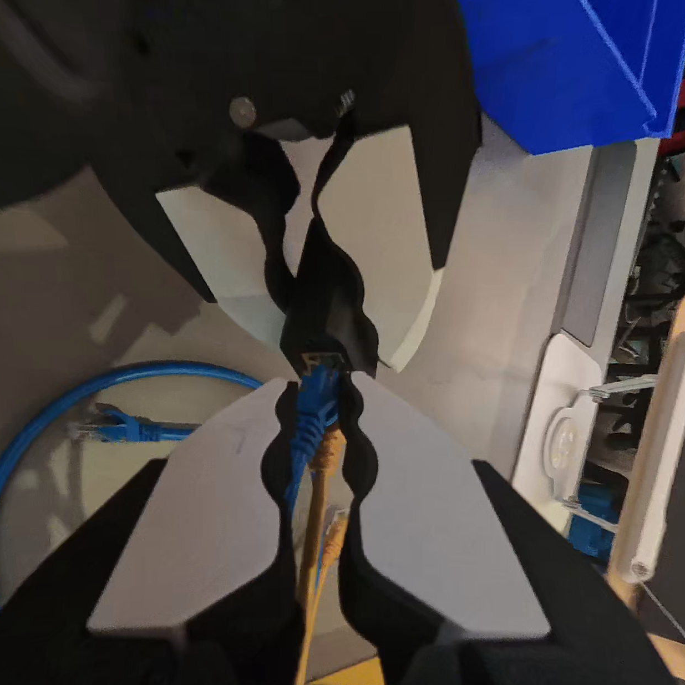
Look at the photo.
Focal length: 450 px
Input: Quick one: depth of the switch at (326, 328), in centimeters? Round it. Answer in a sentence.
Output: The depth of the switch at (326, 328) is 13 cm.
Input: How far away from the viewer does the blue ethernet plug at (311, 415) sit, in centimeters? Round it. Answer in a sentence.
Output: The blue ethernet plug at (311, 415) has a depth from the camera of 13 cm.
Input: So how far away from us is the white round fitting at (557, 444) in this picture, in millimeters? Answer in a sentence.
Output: The estimated depth of the white round fitting at (557, 444) from the camera is 513 mm.
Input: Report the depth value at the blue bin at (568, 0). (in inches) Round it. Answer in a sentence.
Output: From the viewpoint of this photo, the blue bin at (568, 0) is 11 in away.
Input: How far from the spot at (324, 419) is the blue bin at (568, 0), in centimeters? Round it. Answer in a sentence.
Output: As the crow flies, the blue bin at (568, 0) to the spot at (324, 419) is 27 cm.
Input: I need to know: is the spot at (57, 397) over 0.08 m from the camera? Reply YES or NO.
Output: YES
